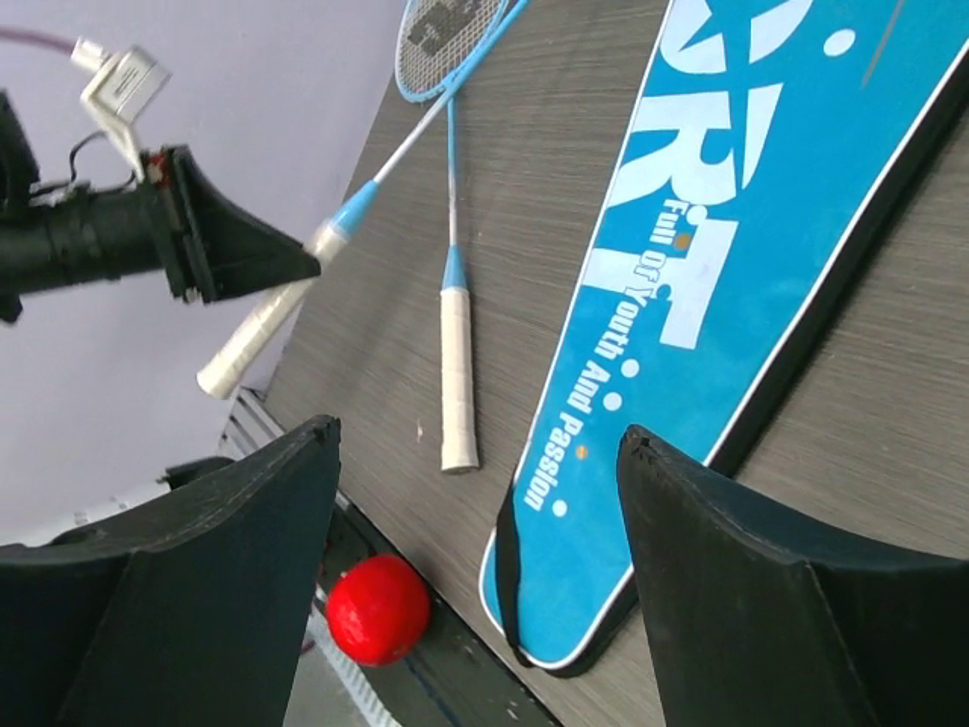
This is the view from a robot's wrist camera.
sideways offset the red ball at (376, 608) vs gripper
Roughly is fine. left: 0.08 metres
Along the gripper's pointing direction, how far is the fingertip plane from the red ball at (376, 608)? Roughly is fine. about 0.06 metres
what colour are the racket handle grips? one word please white
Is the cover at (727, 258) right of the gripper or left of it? right
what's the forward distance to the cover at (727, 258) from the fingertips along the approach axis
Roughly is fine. about 0.19 metres
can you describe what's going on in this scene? a robot arm on the left is holding a badminton racket by its grip above a wood-look table, with another racket lying nearby. a blue racket bag with white lettering lies on the table, and there's a red ball near the bottom. the dark fingers of a gripper show at the lower edges of the view.
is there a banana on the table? no, there's no banana on the table.
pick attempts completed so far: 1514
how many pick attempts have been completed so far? 1514 pick attempts
